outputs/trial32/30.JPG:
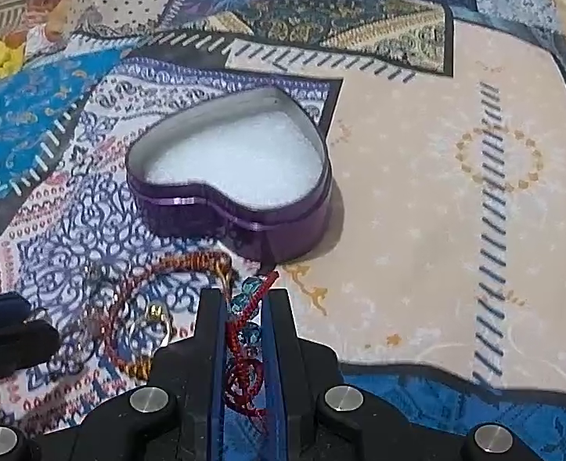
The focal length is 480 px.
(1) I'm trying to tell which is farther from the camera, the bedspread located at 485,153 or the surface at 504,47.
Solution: The surface at 504,47 is deeper.
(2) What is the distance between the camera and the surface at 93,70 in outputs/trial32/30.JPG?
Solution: Its depth is about 37.0 cm.
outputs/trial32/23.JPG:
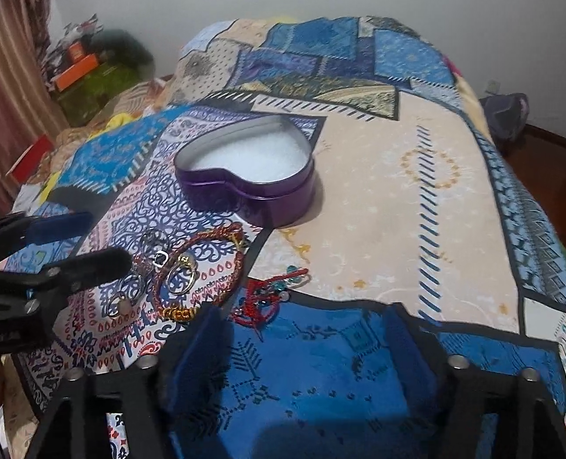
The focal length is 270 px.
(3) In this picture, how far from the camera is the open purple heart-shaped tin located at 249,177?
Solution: Depth: 17.2 cm.
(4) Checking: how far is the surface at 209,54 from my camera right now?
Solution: Looks like 58.5 cm.
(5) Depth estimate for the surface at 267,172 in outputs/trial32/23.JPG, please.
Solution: Around 17.7 cm.
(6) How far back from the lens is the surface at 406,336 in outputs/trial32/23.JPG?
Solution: Roughly 8.3 cm.
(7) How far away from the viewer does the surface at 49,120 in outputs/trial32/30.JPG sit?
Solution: 33.7 cm.
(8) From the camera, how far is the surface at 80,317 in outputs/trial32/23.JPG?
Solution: 13.3 cm.
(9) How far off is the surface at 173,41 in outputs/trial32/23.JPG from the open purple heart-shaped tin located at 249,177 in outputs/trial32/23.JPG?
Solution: It's about 175.5 cm.
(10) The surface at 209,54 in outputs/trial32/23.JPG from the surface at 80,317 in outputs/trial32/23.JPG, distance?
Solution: 68.7 cm
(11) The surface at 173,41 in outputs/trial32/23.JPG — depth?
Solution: About 130.9 cm.
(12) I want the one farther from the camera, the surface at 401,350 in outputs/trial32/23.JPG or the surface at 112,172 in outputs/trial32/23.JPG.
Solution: Looks like the surface at 112,172 in outputs/trial32/23.JPG.
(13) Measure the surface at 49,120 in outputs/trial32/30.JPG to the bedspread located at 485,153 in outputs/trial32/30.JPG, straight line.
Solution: It comes to 31.1 cm.
